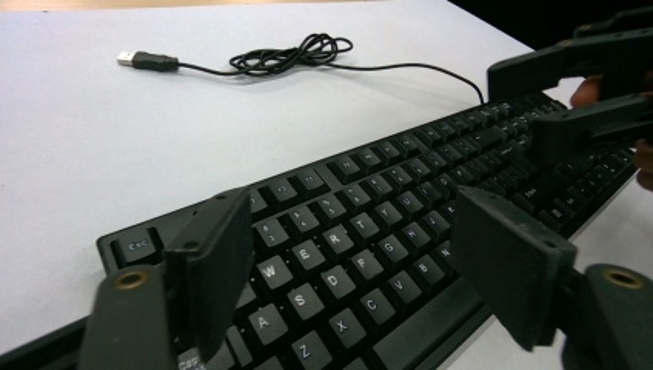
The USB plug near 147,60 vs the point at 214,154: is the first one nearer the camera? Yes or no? no
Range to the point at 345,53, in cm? 37.1 cm
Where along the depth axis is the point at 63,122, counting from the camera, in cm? 21.5 cm
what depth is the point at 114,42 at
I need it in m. 0.290 m
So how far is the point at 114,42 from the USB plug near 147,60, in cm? 5.3 cm
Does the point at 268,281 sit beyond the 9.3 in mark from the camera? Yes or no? no
